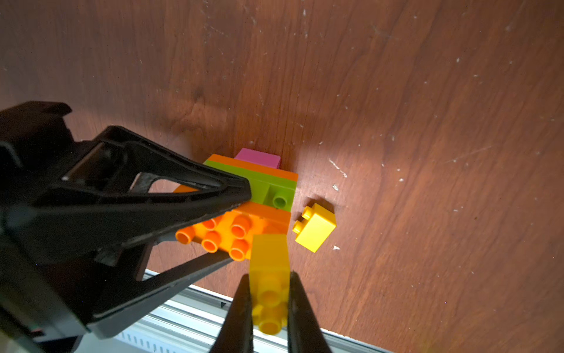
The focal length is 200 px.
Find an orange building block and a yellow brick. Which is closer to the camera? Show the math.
Orange building block: at (228, 232), depth: about 11.3 cm
Yellow brick: at (314, 229), depth: about 15.8 cm
Depths: 11.3 < 15.8
Closer: orange building block
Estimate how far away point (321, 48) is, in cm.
12.7
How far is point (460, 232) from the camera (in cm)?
14.9
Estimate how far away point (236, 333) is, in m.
0.055
